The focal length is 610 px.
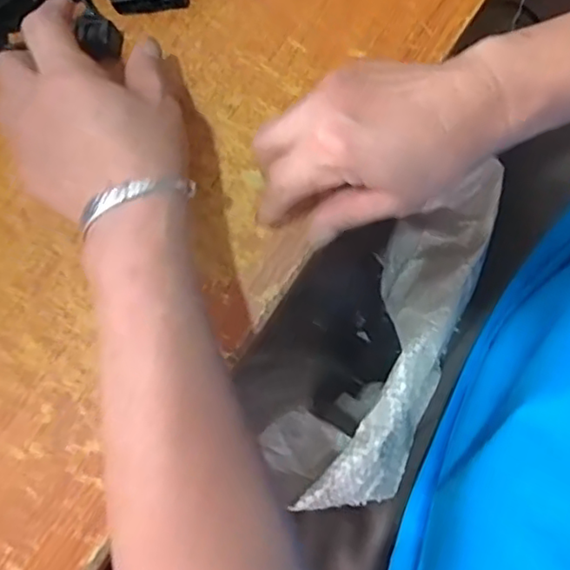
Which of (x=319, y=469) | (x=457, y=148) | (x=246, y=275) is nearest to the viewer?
(x=457, y=148)

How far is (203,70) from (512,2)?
0.806m

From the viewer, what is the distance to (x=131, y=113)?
307 millimetres

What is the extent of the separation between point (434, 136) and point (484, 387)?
200mm

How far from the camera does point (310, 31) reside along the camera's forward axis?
0.391m

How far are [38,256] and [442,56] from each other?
28.7 centimetres

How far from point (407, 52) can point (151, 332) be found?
0.793 feet

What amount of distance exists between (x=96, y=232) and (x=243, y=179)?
11.1 cm

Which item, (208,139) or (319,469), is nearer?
(208,139)

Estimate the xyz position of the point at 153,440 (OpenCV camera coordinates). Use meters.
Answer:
(-0.052, 0.060, 0.268)

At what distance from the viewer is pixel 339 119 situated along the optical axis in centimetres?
27.6

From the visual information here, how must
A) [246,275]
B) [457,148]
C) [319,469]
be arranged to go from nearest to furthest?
[457,148], [246,275], [319,469]

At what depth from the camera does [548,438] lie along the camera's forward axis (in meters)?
0.288

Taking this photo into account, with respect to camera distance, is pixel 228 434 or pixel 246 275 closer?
pixel 228 434

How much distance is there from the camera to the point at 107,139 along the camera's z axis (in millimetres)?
302

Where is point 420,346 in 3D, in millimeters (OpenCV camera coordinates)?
(86, 36, 391)

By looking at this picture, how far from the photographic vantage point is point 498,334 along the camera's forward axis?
0.427 meters

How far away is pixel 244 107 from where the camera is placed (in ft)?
1.284

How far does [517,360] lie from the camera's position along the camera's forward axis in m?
0.390

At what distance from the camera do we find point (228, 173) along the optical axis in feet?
1.277

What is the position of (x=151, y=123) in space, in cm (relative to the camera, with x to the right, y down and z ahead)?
(-6.7, -8.3, 31.2)

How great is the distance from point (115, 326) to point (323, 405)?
0.892 ft
